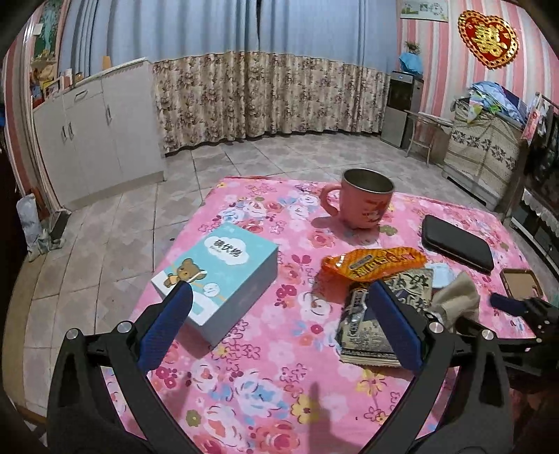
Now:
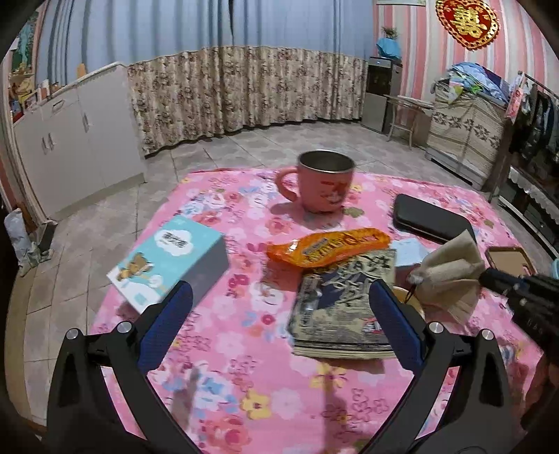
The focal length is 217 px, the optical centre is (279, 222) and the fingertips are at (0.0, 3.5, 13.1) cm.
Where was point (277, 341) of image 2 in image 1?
[325, 349]
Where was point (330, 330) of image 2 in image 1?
[376, 341]
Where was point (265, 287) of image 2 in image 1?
[312, 298]
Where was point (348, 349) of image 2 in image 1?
[390, 358]
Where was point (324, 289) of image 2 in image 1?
[370, 303]
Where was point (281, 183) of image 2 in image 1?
[325, 198]
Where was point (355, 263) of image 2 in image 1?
[398, 280]
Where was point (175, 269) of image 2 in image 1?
[231, 278]
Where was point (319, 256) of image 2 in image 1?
[366, 271]
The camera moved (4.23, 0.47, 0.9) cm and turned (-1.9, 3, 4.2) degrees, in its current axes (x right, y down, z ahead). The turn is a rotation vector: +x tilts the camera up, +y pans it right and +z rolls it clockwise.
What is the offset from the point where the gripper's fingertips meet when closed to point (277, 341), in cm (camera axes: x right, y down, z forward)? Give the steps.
In image 1: (325, 349)
Lens distortion: too large to triangulate
Depth ≈ 16.1 cm
Right of the camera ≈ -0.2 cm
Down from the camera ≈ 9.9 cm
Offset = (right, down, depth) - fingertips = (-0.2, 9.9, 16.1) - (0.0, 3.5, 13.1) = (-0.2, 6.4, 3.0) cm
Between the fingers? no
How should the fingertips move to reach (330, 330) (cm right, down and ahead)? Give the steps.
In image 1: (376, 341)
Lens distortion: too large to triangulate
Depth ≈ 15.2 cm
Right of the camera ≈ 4.0 cm
Down from the camera ≈ 8.6 cm
Offset = (right, down, depth) - fingertips = (4.0, 8.6, 15.2) - (0.0, 3.5, 13.1) = (4.0, 5.1, 2.1) cm
Between the fingers? no
